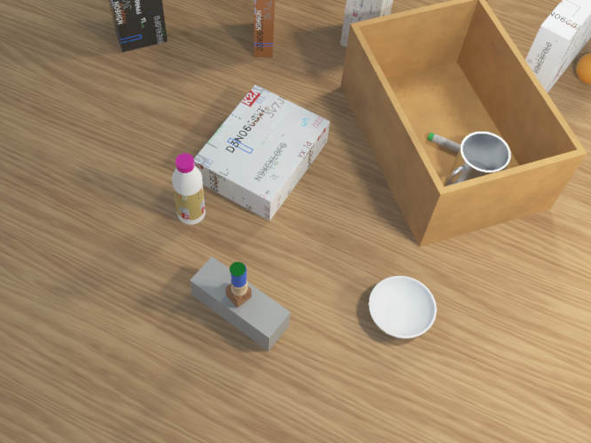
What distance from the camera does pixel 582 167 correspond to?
1425 mm

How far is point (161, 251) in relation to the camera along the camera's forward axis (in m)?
1.288

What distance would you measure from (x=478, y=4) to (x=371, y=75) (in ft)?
0.868

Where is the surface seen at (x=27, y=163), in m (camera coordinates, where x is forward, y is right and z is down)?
(1.367, -0.491, -0.107)

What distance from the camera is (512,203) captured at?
129.6 centimetres

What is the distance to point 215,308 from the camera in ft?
4.009

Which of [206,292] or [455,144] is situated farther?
[455,144]

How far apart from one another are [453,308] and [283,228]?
318mm

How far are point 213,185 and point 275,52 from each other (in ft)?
1.171

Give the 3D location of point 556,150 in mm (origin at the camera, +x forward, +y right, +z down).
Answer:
(1289, 440, -120)

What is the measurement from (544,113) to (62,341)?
885mm

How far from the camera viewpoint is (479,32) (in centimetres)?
142.5

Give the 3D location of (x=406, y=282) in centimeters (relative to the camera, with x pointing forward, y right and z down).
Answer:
(125.6, 18.4, 10.1)

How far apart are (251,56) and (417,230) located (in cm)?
51.0

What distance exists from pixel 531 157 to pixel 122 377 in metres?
0.806

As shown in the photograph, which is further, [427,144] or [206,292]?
[427,144]

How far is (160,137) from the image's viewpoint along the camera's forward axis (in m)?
1.411

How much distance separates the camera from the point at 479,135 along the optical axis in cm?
134.7

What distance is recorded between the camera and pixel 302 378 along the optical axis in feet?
3.895

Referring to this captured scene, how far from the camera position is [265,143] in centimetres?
133.7
